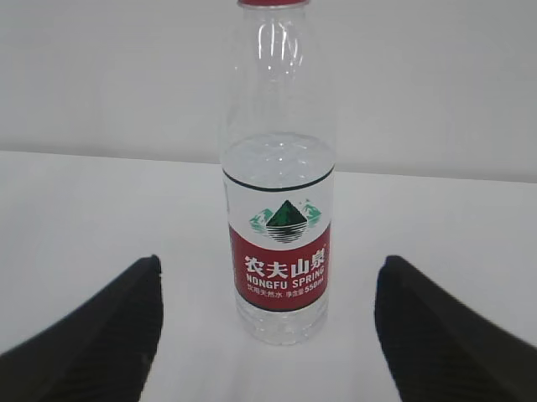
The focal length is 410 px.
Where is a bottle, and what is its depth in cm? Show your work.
Location: (278, 133)
Opposite edges: (223, 172), (332, 172)
Size in pixels = 332 - 223 = 109 px
Real size: about 5.7 cm
Distance = focal length * real size / size in pixels = 410 * 5.7 / 109 = 21.4 cm
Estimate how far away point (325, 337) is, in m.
0.28
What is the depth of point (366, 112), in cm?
43.3
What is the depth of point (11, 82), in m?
0.48
